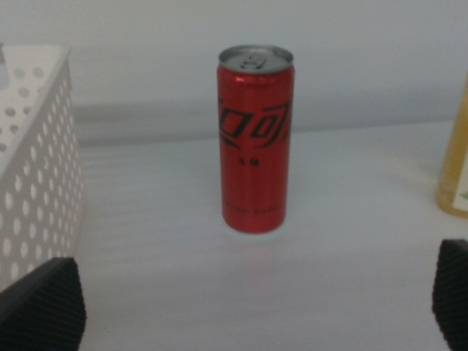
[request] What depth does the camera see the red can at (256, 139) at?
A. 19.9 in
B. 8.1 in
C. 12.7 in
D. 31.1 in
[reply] C. 12.7 in
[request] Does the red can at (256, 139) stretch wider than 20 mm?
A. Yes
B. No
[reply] A. Yes
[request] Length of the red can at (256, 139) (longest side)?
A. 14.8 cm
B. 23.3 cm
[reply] A. 14.8 cm
